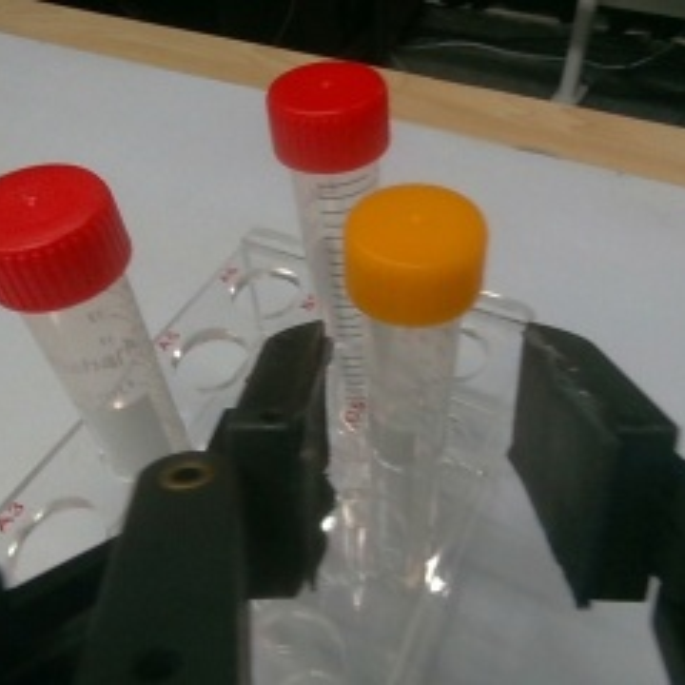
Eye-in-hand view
Q: Width across the orange cap located at (415, 224), please. Give it in centimetres. Tell me briefly.
A: I'd say 1.9 cm.
Q: What's the length of the vector from the orange cap located at (415, 224) to the red cap located at (41, 235) in centimetres? Tell me briefly.
A: Just about 4.9 cm.
Q: Camera distance of the red cap located at (41, 235) in centimetres? Tell me briefly.
A: That's 7.9 cm.
